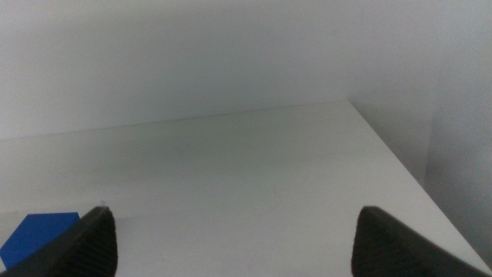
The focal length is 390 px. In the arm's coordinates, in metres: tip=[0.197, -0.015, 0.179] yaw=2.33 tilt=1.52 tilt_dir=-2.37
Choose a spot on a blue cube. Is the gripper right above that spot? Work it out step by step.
Blue cube: pixel (42, 227)
Where the gripper would land: below the image
Offset right in the image ~ -0.176 m
Offset up in the image ~ 0.192 m
Image right, in the arm's axes = (cos(yaw), sin(yaw)) = (cos(2.33), sin(2.33)) = (-0.688, 0.725)
Image up, in the arm's axes = (-sin(yaw), cos(yaw)) = (-0.725, -0.688)
Move = offset right * image right + offset up * image up = -0.176 * (-0.688, 0.725) + 0.192 * (-0.725, -0.688) = (-0.018, -0.260) m
Goal = tip + move = (0.197, -0.015) + (-0.018, -0.260) = (0.179, -0.275) m
Length of the move = sqrt((-0.018)**2 + (-0.260)**2) = 0.261 m
Lined up (within 0.02 m)? 0.261 >= 0.02, so no
